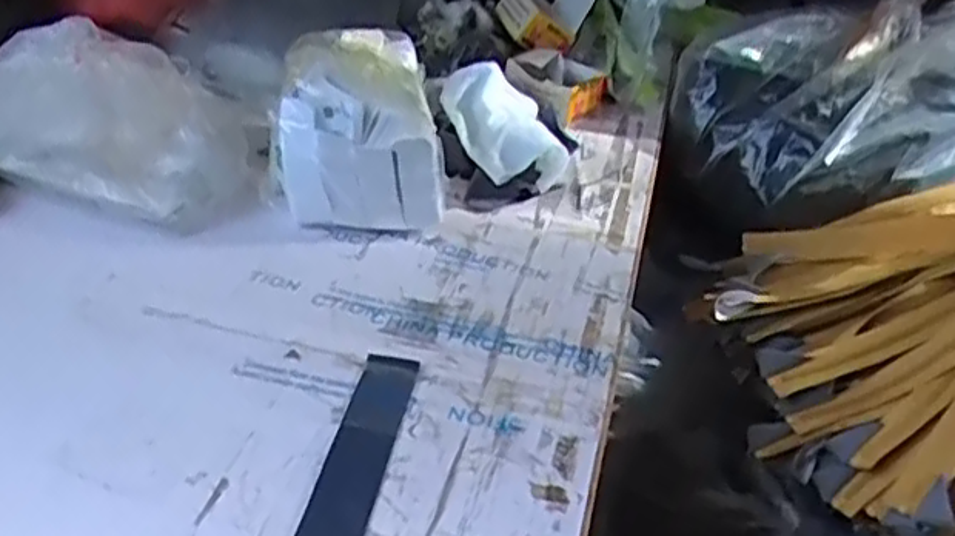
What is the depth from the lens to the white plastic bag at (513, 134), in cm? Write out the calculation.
Edge pixels: (461, 68), (544, 192)
Physical size across the line of sight ≈ 14.3 cm
Size in the image = √((544 − 461)² + (192 − 68)²) = 149 px
Focal length ≈ 890 px
Depth = focal length × physical size ÷ size in the image = 890 × 14.3 ÷ 149 = 85.4 cm
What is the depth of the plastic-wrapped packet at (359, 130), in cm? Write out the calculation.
Edge pixels: (359, 29), (359, 229)
Physical size across the line of sight ≈ 17.8 cm
Size in the image = 229 − 29 = 200 px
Depth = focal length × physical size ÷ size in the image = 890 × 17.8 ÷ 200 = 79.2 cm
